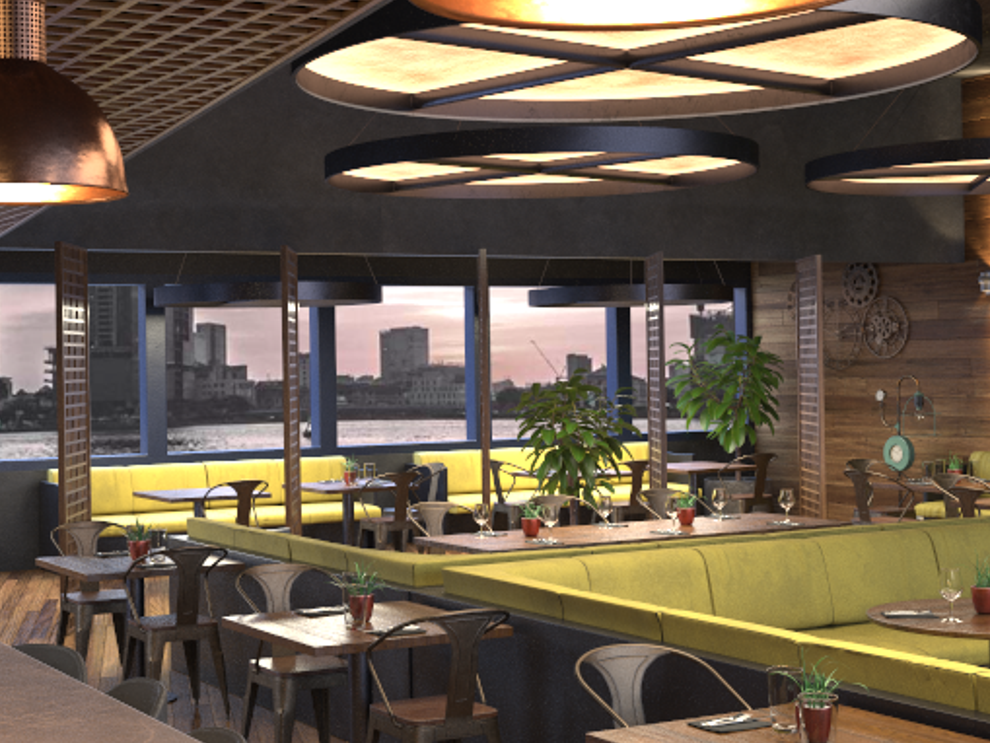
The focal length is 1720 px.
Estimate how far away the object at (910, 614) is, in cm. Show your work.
Edge pixels: (881, 613), (939, 613)
Real span ≈ 23.7 cm
Span in pixels = 939 − 881 = 58 px
Depth = focal length × real span / span in pixels = 1720 × 23.7 / 58 = 702.8 cm
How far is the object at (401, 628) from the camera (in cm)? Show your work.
Edge pixels: (362, 634), (425, 628)
Real span ≈ 25.2 cm
Span in pixels = √((425 − 362)² + (634 − 628)²) = 63 px
Depth = focal length × real span / span in pixels = 1720 × 25.2 / 63 = 688.0 cm
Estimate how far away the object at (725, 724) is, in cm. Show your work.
Edge pixels: (694, 728), (770, 718)
Real span ≈ 22.5 cm
Span in pixels = √((770 − 694)² + (728 − 718)²) = 77 px
Depth = focal length × real span / span in pixels = 1720 × 22.5 / 77 = 502.6 cm
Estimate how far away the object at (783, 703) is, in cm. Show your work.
Edge pixels: (785, 666), (781, 732)
Real span ≈ 18.9 cm
Span in pixels = √((785 − 781)² + (732 − 666)²) = 66 px
Depth = focal length × real span / span in pixels = 1720 × 18.9 / 66 = 492.5 cm
